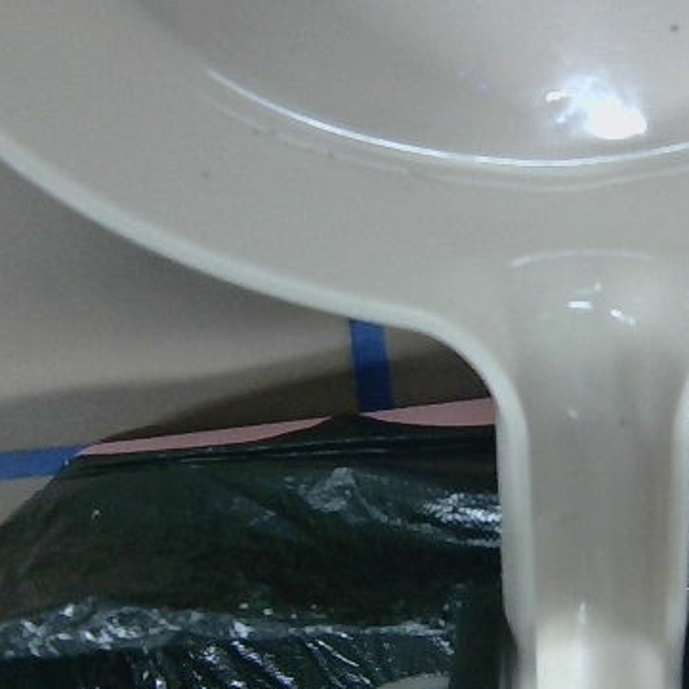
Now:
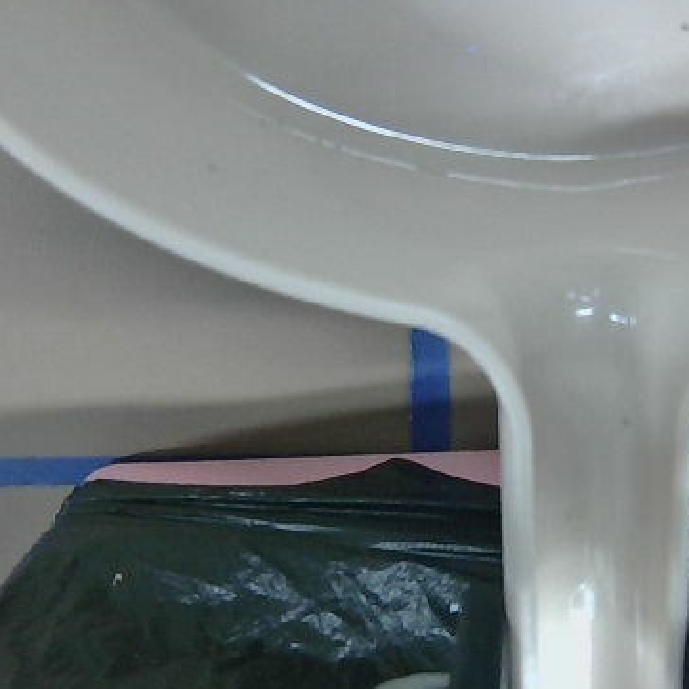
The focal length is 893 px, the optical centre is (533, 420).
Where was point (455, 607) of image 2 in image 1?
[385, 495]
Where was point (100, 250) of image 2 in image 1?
[74, 248]
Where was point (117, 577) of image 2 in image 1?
[95, 512]
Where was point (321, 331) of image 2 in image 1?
[269, 307]
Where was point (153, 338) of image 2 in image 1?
[124, 325]
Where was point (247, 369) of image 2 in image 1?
[207, 348]
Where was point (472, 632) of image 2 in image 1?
on the gripper
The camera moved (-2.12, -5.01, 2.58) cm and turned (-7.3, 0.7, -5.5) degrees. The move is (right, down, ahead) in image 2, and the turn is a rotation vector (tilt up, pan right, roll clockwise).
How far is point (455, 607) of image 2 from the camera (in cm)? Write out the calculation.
Match in image 1: (385, 495)
Lens distortion: small
Without the rotation = (385, 495) rotated by (7.3, -0.7, 5.5) degrees = (373, 366)
Parallax in y = 366 - 607 = -241 px
Pixels from centre = 366 - 420 = -54 px
Depth = (focal length * move down - pixels from centre * move ahead) / parallax = (893 * (-5.01) - (-54) * 2.58) / (-241) = (-4473.93 - (-139.32)) / (-241) = -4334.61 / (-241) = 18.0 cm
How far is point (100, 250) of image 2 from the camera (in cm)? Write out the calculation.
Match in image 1: (74, 248)
Lens distortion: small
Without the rotation = (74, 248) rotated by (7.3, -0.7, 5.5) degrees = (68, 79)
Parallax in y = 79 - 250 = -171 px
Pixels from centre = 79 - 420 = -341 px
Depth = (focal length * move down - pixels from centre * move ahead) / parallax = (893 * (-5.01) - (-341) * 2.58) / (-171) = (-4473.93 - (-879.78)) / (-171) = -3594.15 / (-171) = 21.0 cm
